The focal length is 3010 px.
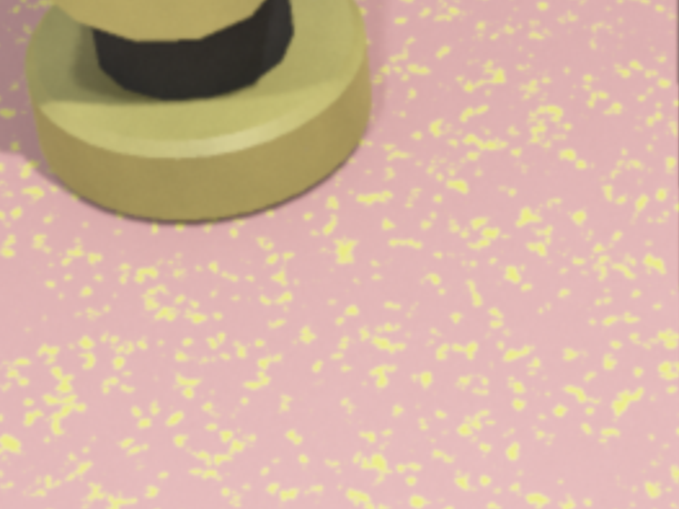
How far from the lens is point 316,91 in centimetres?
100.2

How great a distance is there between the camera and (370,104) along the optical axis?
1.040 meters

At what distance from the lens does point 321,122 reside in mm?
1003

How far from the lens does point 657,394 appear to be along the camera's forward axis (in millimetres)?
934

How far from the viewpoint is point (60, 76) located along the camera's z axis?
101.9 centimetres
